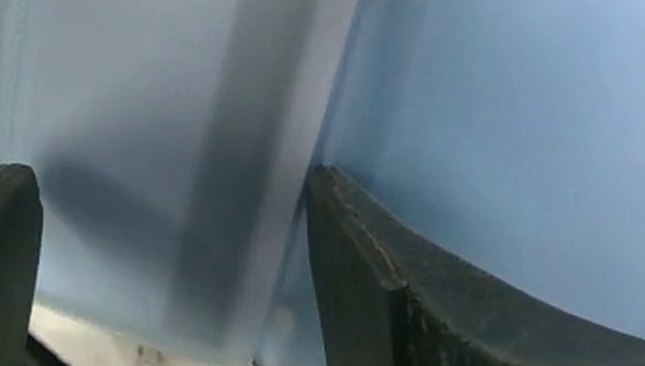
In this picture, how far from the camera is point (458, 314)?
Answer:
approx. 0.08 meters
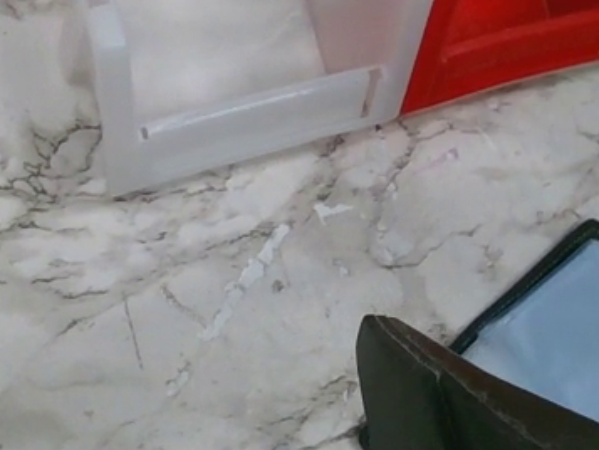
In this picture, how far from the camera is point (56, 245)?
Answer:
approx. 0.27 meters
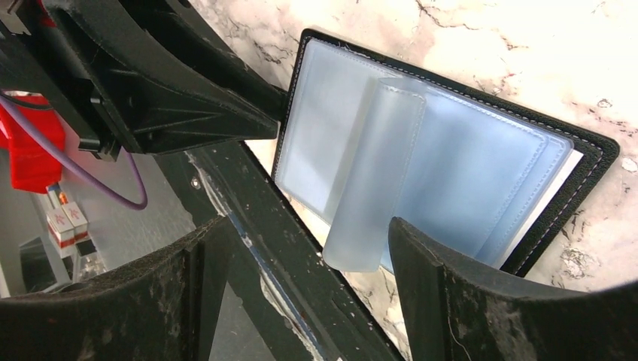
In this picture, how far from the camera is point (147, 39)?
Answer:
approx. 0.14 meters
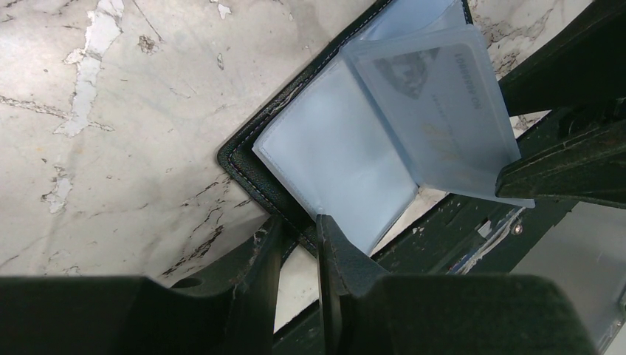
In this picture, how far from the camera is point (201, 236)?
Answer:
approx. 0.14 meters
